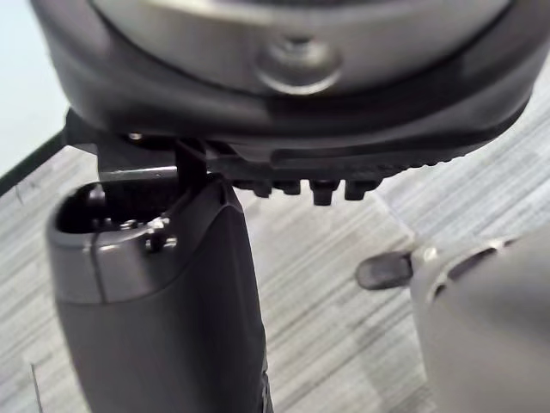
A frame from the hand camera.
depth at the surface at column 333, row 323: 21.3 in
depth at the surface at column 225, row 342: 2.4 in
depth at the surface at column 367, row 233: 22.2 in
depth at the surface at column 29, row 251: 28.1 in
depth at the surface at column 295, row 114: 2.0 in
